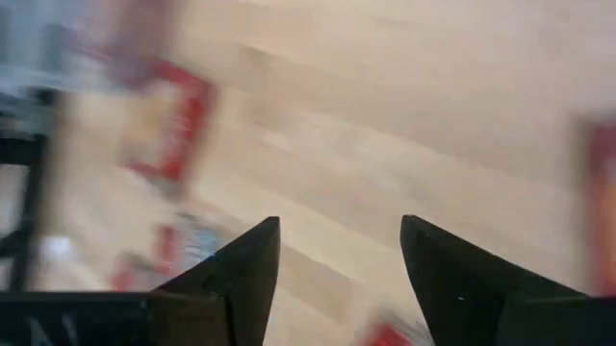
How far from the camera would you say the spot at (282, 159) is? Roughly 12.9in
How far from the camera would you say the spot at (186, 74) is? Roughly 14.5in
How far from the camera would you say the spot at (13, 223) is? Roughly 20.9in
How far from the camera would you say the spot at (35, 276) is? Roughly 22.3in
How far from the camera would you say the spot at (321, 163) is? Roughly 12.1in
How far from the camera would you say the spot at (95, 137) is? Roughly 18.8in
